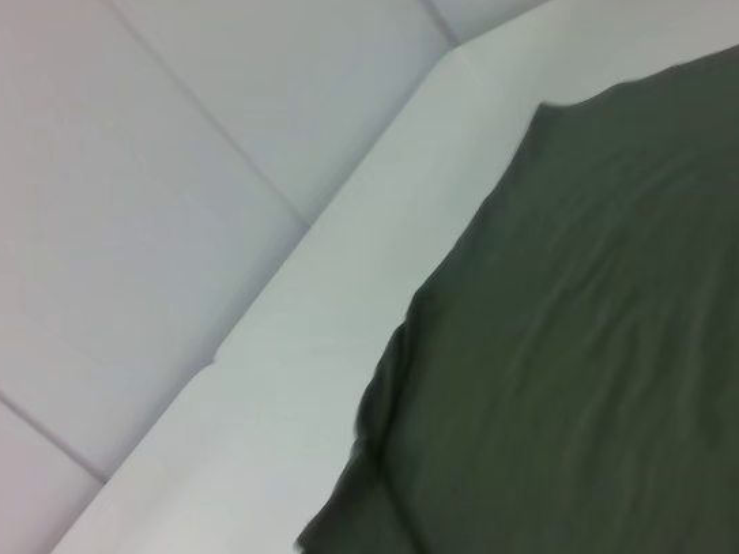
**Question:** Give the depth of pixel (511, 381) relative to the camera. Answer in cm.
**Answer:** 49.8 cm.

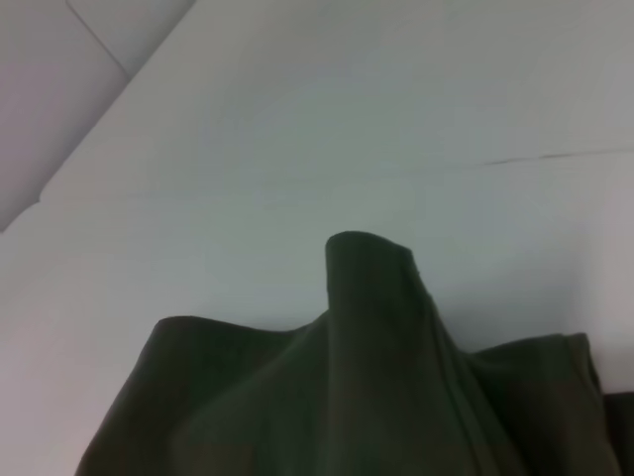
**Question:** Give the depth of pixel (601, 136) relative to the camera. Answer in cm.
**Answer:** 32.3 cm.

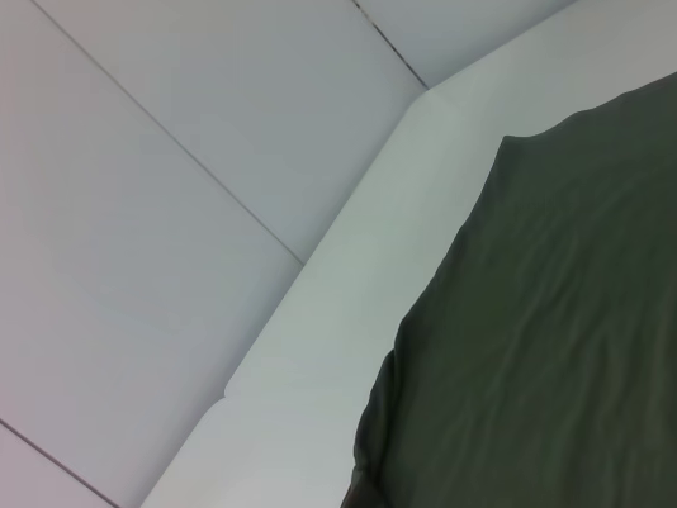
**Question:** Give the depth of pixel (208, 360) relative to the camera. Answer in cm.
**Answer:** 94.6 cm.

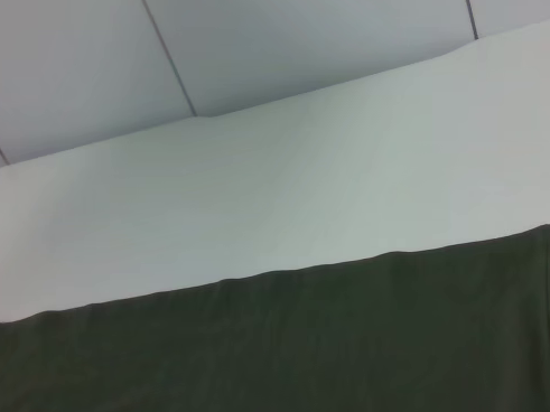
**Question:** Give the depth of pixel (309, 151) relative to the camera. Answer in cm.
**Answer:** 73.3 cm.

